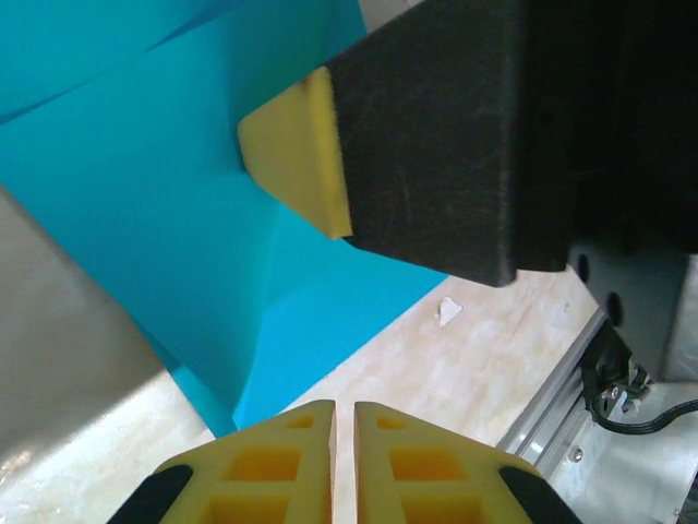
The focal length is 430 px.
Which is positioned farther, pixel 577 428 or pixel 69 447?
pixel 577 428

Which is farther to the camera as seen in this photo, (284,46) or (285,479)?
(284,46)

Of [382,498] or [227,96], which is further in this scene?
[227,96]

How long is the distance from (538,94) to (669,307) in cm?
3.9

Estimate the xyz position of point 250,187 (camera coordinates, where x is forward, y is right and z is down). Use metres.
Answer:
(0.114, -0.024, -0.021)

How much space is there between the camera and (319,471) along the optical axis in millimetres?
64

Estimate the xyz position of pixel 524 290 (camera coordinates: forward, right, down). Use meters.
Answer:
(0.220, 0.094, 0.013)

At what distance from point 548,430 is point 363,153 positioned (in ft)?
0.861

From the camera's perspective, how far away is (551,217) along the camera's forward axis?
0.083 metres

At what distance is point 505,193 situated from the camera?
0.076 m

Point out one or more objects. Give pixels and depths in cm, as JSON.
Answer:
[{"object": "small white fleck", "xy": [447, 311], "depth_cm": 18.1}, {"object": "aluminium rail", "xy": [567, 382], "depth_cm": 28.1}, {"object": "paper", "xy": [142, 218], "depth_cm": 9.8}]

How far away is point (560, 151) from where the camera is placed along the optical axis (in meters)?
0.077

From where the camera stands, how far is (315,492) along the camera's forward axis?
0.193ft

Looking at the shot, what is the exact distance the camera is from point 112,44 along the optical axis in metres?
0.089

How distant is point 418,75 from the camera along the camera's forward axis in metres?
0.071

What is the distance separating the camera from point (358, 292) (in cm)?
14.5
